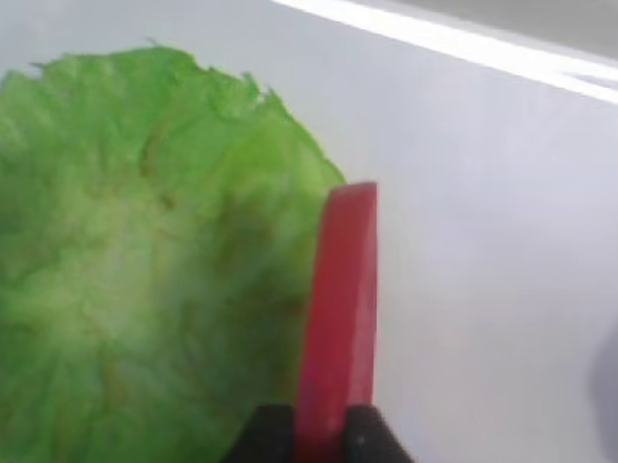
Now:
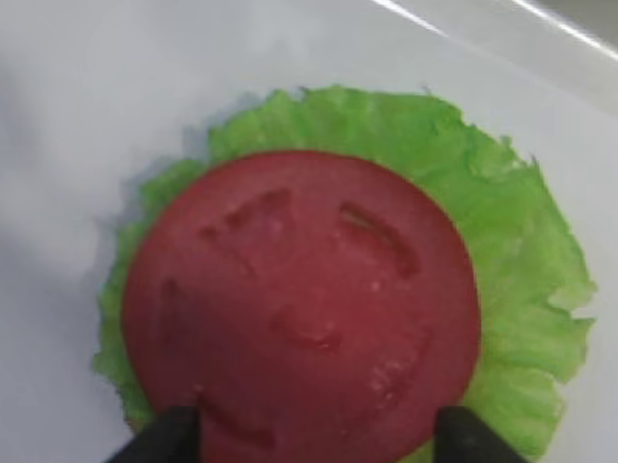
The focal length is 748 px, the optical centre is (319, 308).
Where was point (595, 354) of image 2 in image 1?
[407, 275]
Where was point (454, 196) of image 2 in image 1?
[203, 142]
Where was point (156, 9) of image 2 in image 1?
out of view
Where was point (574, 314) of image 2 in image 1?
hidden
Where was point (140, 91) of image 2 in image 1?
out of view
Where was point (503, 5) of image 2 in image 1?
out of view
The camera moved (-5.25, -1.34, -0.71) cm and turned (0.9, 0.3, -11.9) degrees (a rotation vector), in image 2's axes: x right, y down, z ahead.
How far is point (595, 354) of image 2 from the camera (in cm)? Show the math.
Same point in image 1: (407, 275)
Lens distortion: small
Corrected for the turn = (407, 275) rotated by (-0.9, -0.3, 11.9) degrees = (407, 305)
Parallax in x = 407 - 595 = -188 px
Pixels from centre = 407 - 319 = 88 px
Depth = (focal length * move right - pixels from centre * move ahead) / parallax = (748 * (-5.25) - 88 * (-0.71)) / (-188) = (-3927 - (-62.48)) / (-188) = -3864.52 / (-188) = 20.6 cm
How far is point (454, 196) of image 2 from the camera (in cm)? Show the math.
Same point in image 1: (203, 142)
Lens distortion: small
Corrected for the turn = (203, 142) rotated by (-0.9, -0.3, 11.9) degrees = (235, 133)
Parallax in x = 235 - 454 = -219 px
Pixels from centre = 235 - 319 = -84 px
Depth = (focal length * move right - pixels from centre * move ahead) / parallax = (748 * (-5.25) - (-84) * (-0.71)) / (-219) = (-3927 - 59.64) / (-219) = -3986.64 / (-219) = 18.2 cm
